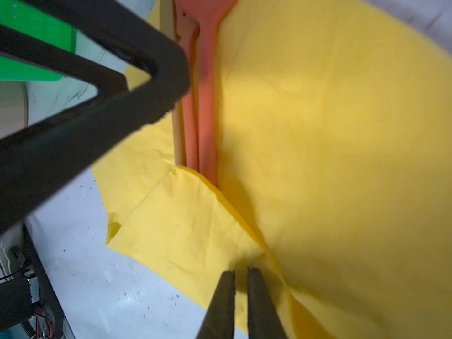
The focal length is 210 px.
If the camera rolled a half turn around its lens axis, which side of the image would the yellow napkin seen at (379, 200) be on, right or left? left
From the point of view of a person staring straight into this camera, is the yellow napkin seen at (379, 200) toward their left or right? left
